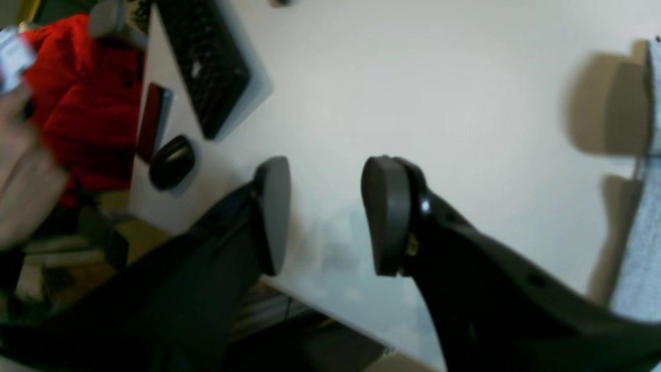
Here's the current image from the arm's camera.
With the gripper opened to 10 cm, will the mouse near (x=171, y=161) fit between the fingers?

yep

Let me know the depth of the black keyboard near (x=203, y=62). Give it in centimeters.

37.9 cm

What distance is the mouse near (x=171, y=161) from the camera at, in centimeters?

41.9 cm

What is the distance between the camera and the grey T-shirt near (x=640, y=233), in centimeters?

16.4 cm

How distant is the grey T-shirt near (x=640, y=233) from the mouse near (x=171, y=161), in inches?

19.8 in

